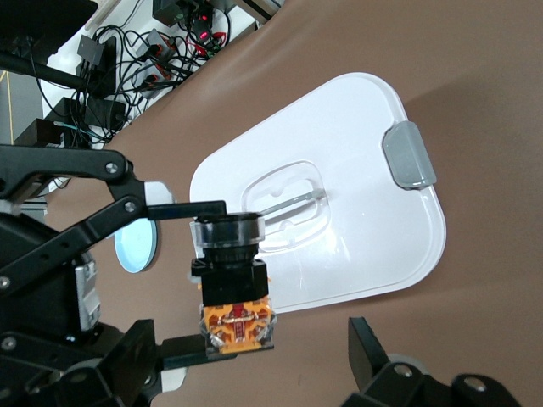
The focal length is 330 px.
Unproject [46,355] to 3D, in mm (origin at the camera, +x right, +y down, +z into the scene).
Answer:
(-112, 74, 160)

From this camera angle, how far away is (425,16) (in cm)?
45.1

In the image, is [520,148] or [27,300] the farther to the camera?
[520,148]

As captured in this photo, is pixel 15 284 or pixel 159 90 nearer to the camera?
pixel 15 284

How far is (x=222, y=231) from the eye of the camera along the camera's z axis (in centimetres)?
17.7

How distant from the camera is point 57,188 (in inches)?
47.32

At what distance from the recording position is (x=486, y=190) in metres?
0.400

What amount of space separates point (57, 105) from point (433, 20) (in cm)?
118.1

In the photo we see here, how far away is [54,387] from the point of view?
100mm

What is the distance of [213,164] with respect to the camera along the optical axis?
0.476 meters

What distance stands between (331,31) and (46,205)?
4.093ft

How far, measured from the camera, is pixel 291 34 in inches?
22.91

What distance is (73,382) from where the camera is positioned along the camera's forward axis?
100mm

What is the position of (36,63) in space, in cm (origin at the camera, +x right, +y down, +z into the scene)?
(-67.4, -40.4, 92.6)

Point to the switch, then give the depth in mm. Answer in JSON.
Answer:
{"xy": [236, 284], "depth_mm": 175}

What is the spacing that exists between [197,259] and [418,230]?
208 millimetres

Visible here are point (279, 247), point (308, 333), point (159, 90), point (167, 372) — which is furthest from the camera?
point (159, 90)

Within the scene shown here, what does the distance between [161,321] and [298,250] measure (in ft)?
1.812
